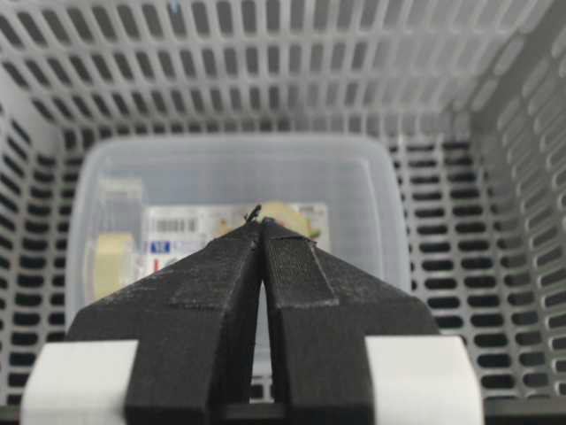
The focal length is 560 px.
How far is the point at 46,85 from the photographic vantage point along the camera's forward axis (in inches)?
16.51

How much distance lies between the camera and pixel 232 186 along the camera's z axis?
36.5 centimetres

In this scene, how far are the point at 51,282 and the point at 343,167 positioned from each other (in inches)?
9.14

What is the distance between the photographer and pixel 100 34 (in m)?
0.379

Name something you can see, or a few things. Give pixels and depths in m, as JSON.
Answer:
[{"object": "tape", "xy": [110, 262], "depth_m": 0.308}]

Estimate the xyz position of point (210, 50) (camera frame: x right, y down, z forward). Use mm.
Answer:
(-44, -112, 399)

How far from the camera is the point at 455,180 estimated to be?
1.493ft

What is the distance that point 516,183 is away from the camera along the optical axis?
16.57 inches

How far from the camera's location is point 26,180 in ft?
1.439

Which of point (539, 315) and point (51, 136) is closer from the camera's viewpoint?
point (539, 315)

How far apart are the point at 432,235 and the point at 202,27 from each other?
230 mm

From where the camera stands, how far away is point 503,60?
1.346ft

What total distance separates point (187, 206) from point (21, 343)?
16.6cm

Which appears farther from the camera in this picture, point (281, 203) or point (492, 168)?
point (492, 168)

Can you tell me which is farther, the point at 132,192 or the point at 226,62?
the point at 226,62

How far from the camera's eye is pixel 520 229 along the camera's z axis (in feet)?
1.368

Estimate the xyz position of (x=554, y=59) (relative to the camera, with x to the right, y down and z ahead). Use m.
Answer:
(0.189, -0.099, 0.373)

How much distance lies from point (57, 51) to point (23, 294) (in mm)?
177
